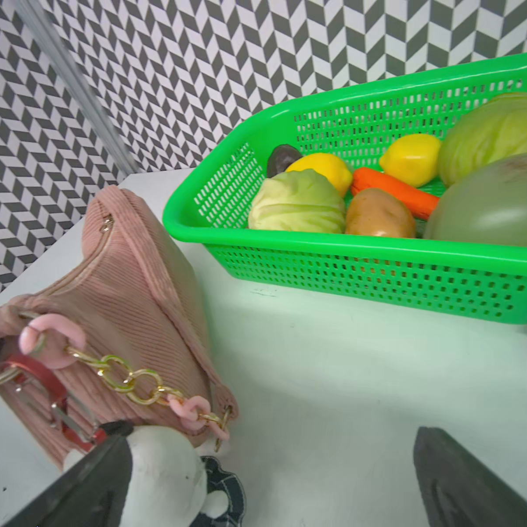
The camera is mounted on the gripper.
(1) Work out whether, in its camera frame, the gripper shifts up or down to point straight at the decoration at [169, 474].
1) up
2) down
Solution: 2
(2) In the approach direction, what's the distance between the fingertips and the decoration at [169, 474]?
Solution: 1.5 centimeters.
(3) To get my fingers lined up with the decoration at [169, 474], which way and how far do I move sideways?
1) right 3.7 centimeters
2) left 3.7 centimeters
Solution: 2
